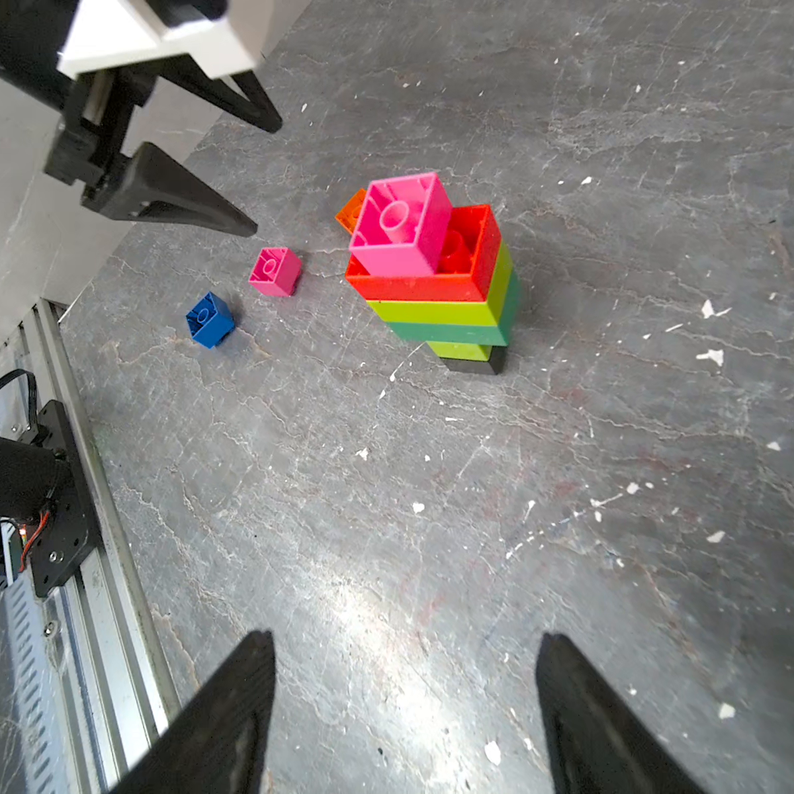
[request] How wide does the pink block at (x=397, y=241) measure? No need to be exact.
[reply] About 4 cm
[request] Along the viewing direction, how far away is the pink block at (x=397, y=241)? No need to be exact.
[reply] About 18 cm
